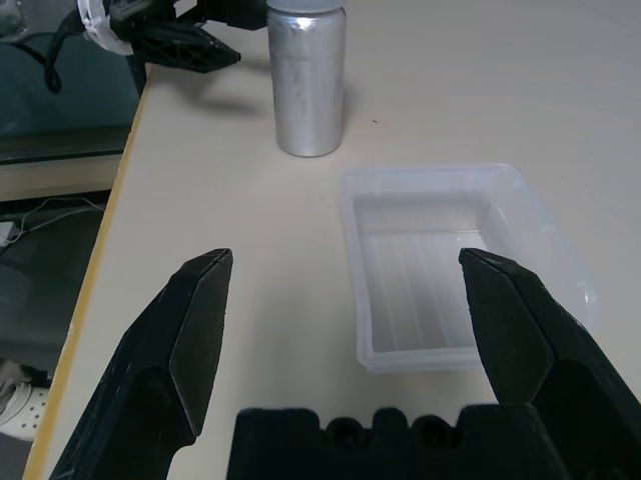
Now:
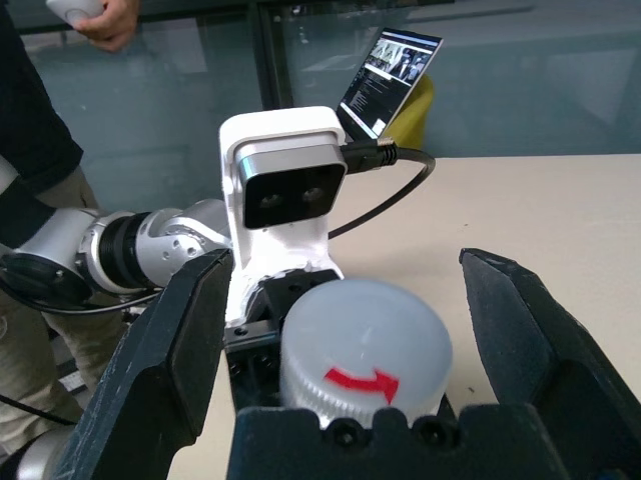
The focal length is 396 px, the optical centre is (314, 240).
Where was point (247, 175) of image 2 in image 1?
out of view
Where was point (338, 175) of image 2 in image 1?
out of view
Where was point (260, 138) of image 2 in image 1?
out of view
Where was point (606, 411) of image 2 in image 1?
on the gripper
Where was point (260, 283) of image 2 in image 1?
out of view
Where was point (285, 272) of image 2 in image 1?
out of view
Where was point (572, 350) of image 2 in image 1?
on the gripper
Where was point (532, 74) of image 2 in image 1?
out of view
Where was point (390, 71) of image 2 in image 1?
out of view
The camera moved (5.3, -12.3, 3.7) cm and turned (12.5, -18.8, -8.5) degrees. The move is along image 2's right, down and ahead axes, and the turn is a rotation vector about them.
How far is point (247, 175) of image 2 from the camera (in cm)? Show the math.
In image 1: out of view, so can't triangulate
Depth ≈ 16.2 cm
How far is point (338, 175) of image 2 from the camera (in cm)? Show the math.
In image 1: out of view, so can't triangulate
Depth ≈ 17.7 cm
